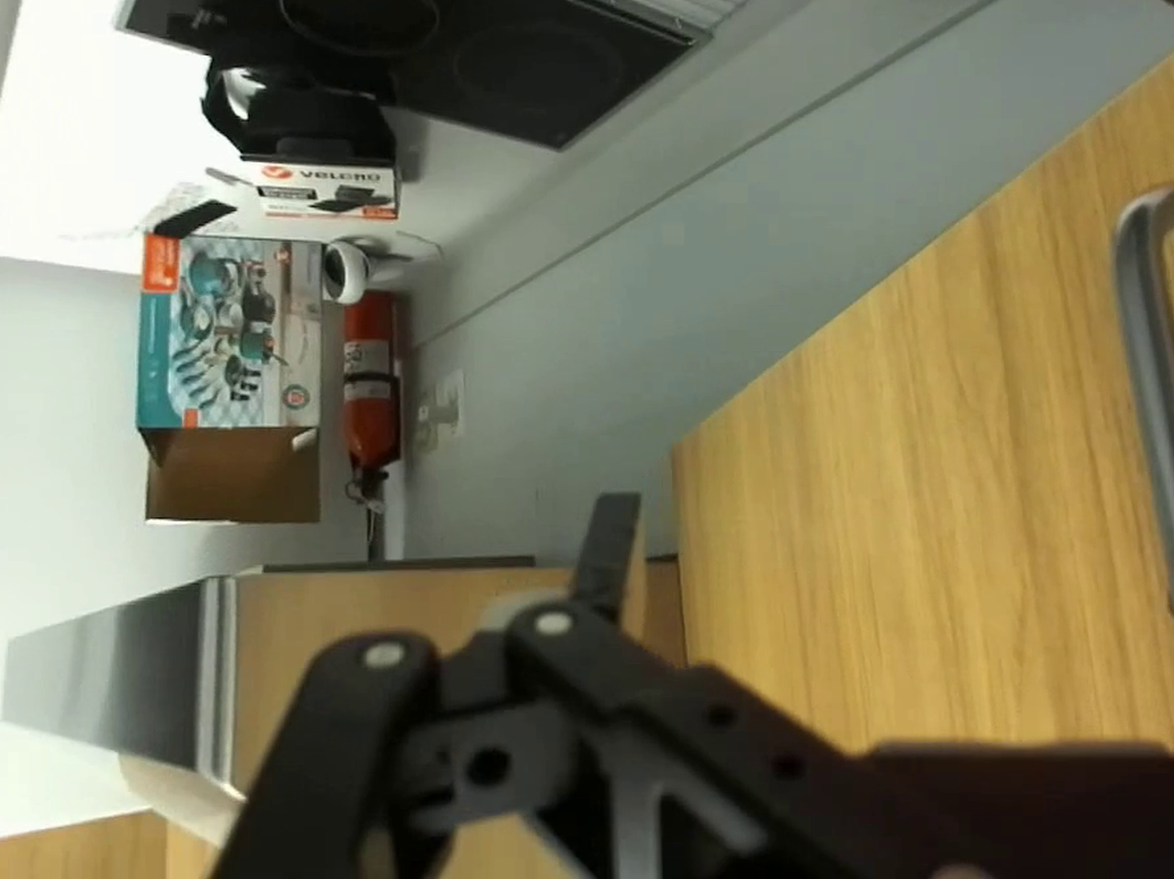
**Question:** With x growing to the right, is centre_x minus the fire extinguisher's x greater than zero?
A: no
B: yes
**Answer:** B: yes

**Question:** If the camera turned toward the blue cardboard play-food box located at (x=233, y=289) and badly overshot, from which edge of the view would the blue cardboard play-food box located at (x=233, y=289) leave, left or right?
A: left
B: right
**Answer:** B: right

